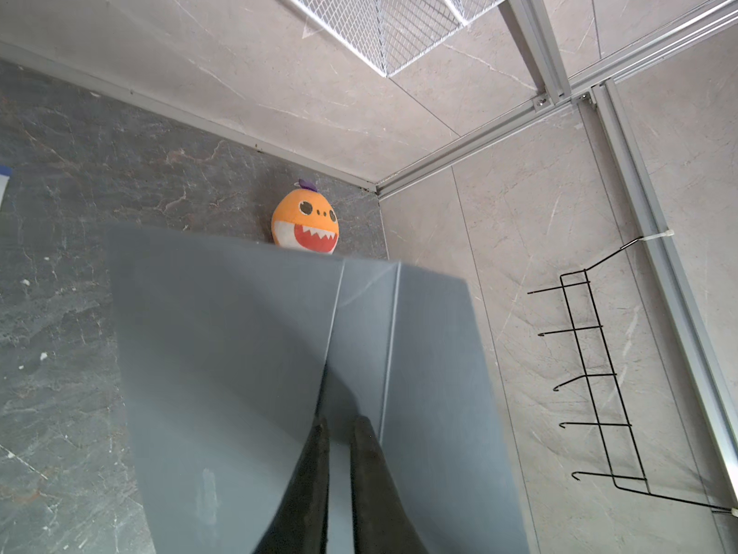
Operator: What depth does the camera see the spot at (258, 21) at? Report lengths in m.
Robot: 0.353m
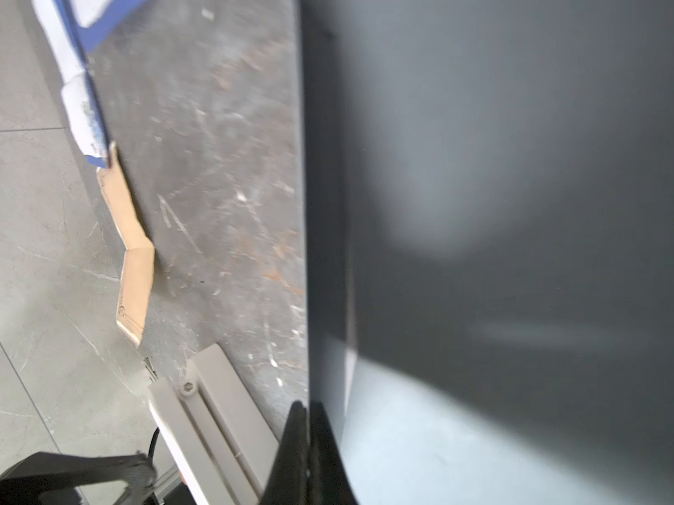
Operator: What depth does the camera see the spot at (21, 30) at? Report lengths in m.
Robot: 0.384m
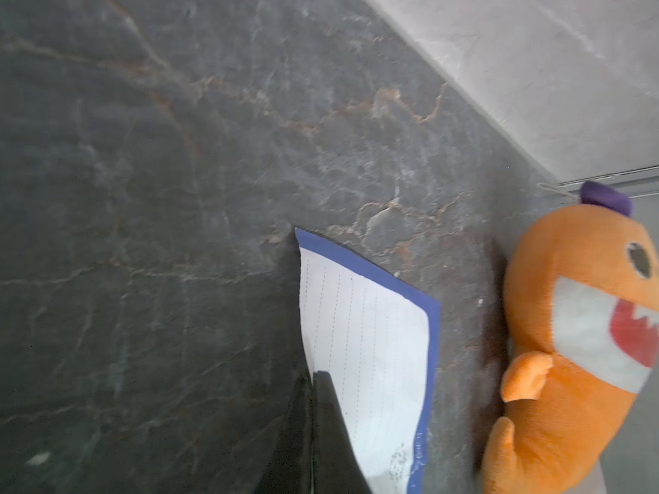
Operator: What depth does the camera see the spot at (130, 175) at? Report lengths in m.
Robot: 0.077m
